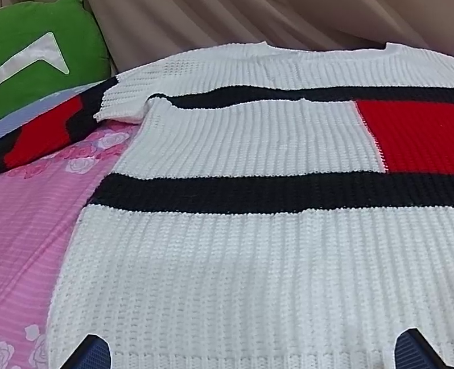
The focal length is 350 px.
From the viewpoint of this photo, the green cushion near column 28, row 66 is 588 mm away.
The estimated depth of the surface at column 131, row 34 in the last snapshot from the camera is 632 mm.
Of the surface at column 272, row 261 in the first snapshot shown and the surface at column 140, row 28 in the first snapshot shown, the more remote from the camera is the surface at column 140, row 28 in the first snapshot shown.
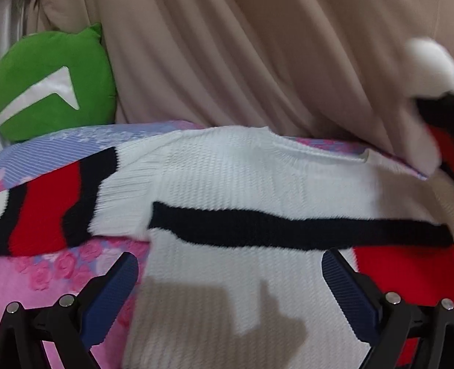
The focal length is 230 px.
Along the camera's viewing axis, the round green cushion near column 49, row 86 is 320 mm out.
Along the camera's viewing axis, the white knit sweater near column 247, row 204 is 228 mm out.
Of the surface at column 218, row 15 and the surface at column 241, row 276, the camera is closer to the surface at column 241, row 276.
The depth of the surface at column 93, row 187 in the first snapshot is 284 mm.
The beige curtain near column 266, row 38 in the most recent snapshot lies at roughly 316 mm from the camera.
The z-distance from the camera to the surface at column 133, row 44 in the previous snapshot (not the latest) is 644 mm.
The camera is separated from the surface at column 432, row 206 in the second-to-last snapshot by 199 mm.
